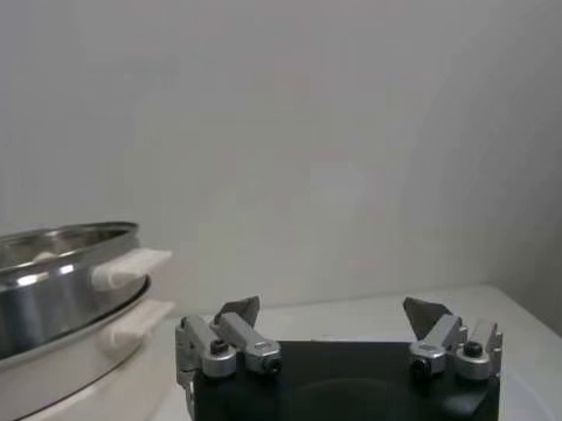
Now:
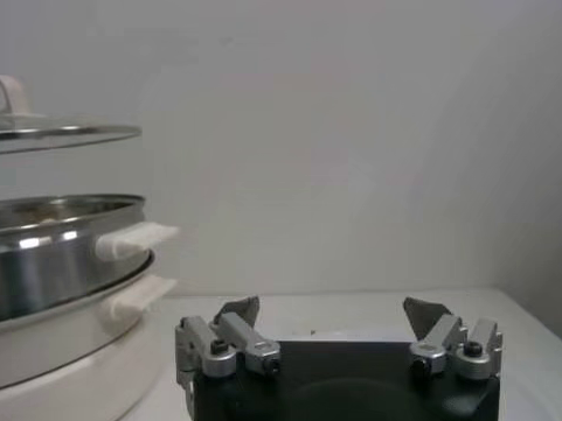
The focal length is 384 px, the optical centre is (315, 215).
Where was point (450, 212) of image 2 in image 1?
[439, 214]
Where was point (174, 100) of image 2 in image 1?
[161, 124]
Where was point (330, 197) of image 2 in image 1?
[320, 208]
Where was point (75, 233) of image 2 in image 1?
[71, 267]
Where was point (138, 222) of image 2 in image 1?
[132, 249]
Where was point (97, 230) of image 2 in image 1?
[92, 261]
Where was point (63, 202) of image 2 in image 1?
[58, 233]
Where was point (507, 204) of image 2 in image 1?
[494, 202]
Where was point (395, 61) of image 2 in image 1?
[374, 71]
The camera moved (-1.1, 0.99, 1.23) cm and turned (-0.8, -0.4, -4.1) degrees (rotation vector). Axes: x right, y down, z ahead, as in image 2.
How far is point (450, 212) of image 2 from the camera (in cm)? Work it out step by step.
In image 1: (439, 214)
Lens distortion: small
Corrected for the turn = (439, 214) rotated by (0.8, 0.4, 4.1) degrees = (442, 218)
Disparity in x = 442 - 450 = -8 px, too small to triangulate
Depth by eye ~ 70.0 cm
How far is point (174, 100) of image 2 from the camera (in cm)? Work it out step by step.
In image 1: (161, 124)
Lens distortion: small
Corrected for the turn = (161, 124) rotated by (0.8, 0.4, 4.1) degrees = (171, 108)
Disparity in y = 108 - 100 = 8 px, too small to triangulate
Depth by eye ~ 67.5 cm
